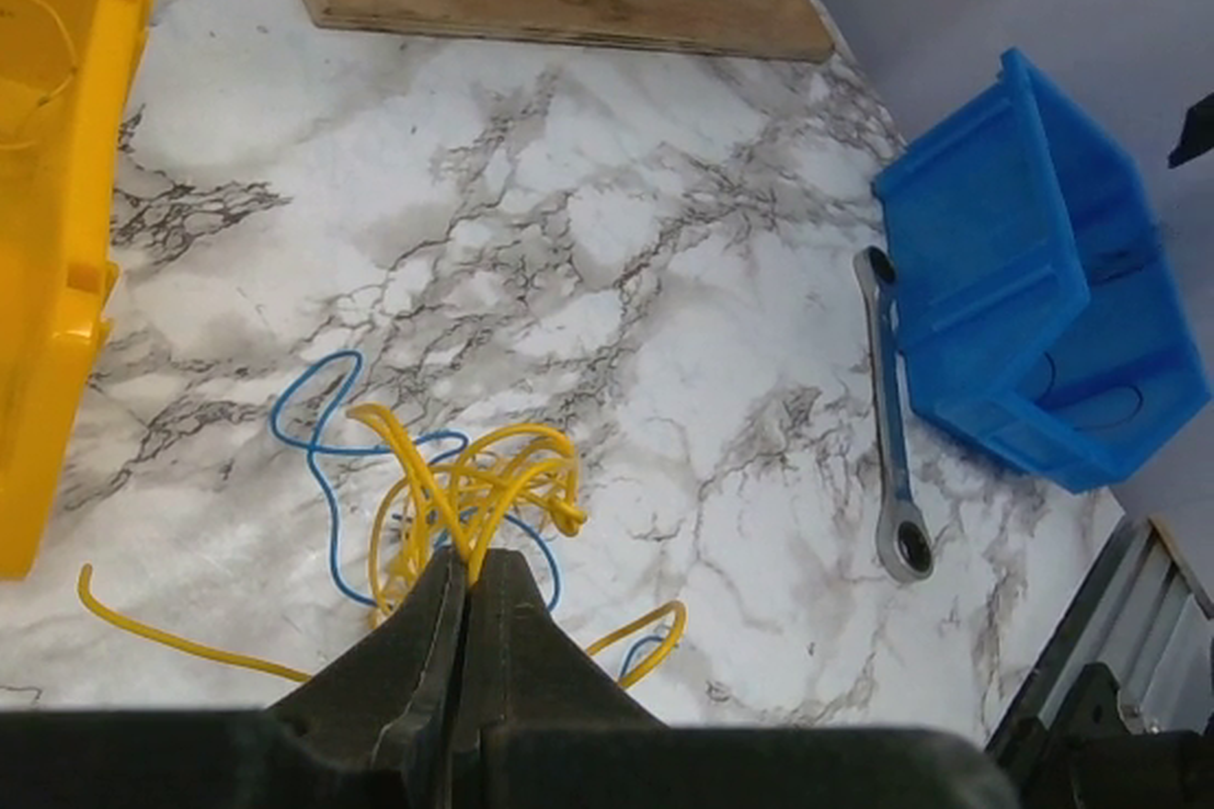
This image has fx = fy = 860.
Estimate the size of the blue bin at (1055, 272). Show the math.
Real size ≈ 26.0 cm
Edge pixels: (964, 105), (1091, 488)
Apparent size = sqrt((1091 - 964)^2 + (488 - 105)^2) = 404 px
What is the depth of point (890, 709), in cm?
41.8
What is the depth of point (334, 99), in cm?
35.5
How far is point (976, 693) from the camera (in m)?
0.46
